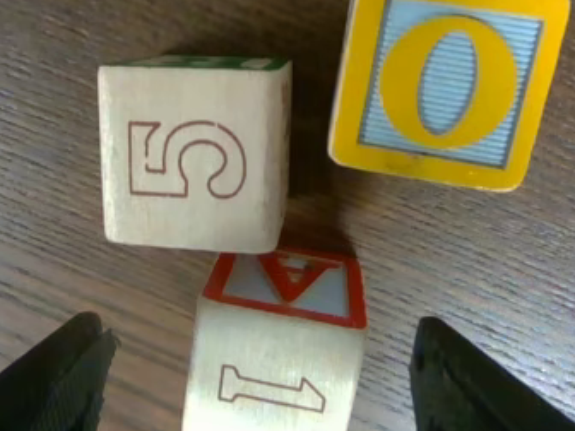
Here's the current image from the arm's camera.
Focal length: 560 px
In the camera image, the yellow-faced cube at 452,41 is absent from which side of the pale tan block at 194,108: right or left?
left
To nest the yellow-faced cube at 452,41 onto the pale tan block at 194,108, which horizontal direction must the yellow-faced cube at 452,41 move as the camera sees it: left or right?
left
